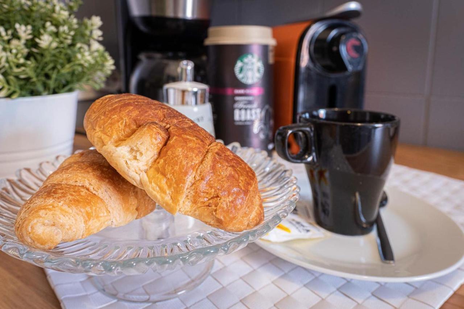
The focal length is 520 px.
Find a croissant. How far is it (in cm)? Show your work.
Position in the image: (174, 162)
Edge pixels: (91, 106), (262, 219)
Apparent size = sqrt((262 - 91)^2 + (219 - 106)^2) = 205 px
Physical size ≈ 13.8 cm
Depth = focal length * physical size / apparent size = 520 * 13.8 / 205 = 35.0 cm
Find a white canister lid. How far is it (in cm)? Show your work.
Position in the image: (240, 36)
Edge pixels: (208, 36), (275, 39)
Apparent size = sqrt((275 - 208)^2 + (39 - 36)^2) = 67 px
Physical size ≈ 8.0 cm
Depth = focal length * physical size / apparent size = 520 * 8.0 / 67 = 62.1 cm
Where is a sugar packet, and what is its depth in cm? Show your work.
Position in the image: (293, 230)
Edge pixels: (261, 237), (320, 227)
Apparent size = sqrt((320 - 261)^2 + (237 - 227)^2) = 60 px
Physical size ≈ 5.1 cm
Depth = focal length * physical size / apparent size = 520 * 5.1 / 60 = 44.2 cm
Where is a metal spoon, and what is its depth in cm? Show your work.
Position in the image: (384, 235)
Edge pixels: (384, 191), (386, 262)
Apparent size = sqrt((386 - 384)^2 + (262 - 191)^2) = 71 px
Physical size ≈ 5.9 cm
Depth = focal length * physical size / apparent size = 520 * 5.9 / 71 = 43.2 cm
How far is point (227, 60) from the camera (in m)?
0.62
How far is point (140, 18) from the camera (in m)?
0.74
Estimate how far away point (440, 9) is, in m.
0.75
